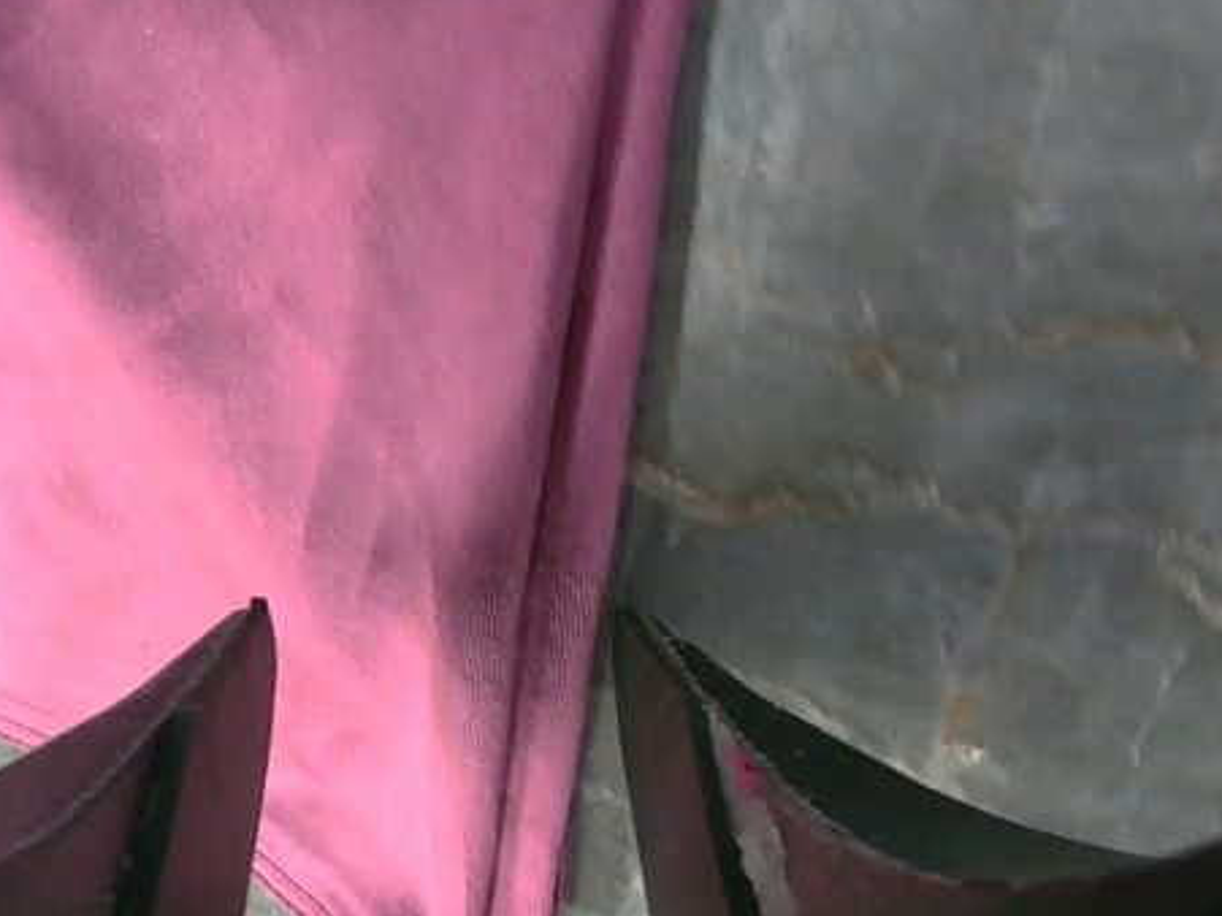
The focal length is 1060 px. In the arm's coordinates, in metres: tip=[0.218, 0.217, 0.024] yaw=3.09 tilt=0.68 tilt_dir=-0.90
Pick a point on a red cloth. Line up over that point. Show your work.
Red cloth: pixel (104, 212)
Spot straight below the gripper: (464, 617)
Error right in the picture ≈ -0.067 m
Error up in the picture ≈ 0.053 m
Picture right, in the arm's axes = (cos(yaw), sin(yaw)) = (cos(3.09), sin(3.09)) = (-0.999, 0.052)
Picture up, in the arm's axes = (-sin(yaw), cos(yaw)) = (-0.052, -0.999)
Move = error right * picture right + error up * picture up = -0.067 * (-0.999, 0.052) + 0.053 * (-0.052, -0.999) = (0.064, -0.056) m
Goal = tip + move = (0.218, 0.217) + (0.064, -0.056) = (0.282, 0.161) m
Distance to move = sqrt(0.064^2 + (-0.056)^2) = 0.085 m
Already lined up (within 0.02 m)? 0.085 >= 0.02, so no
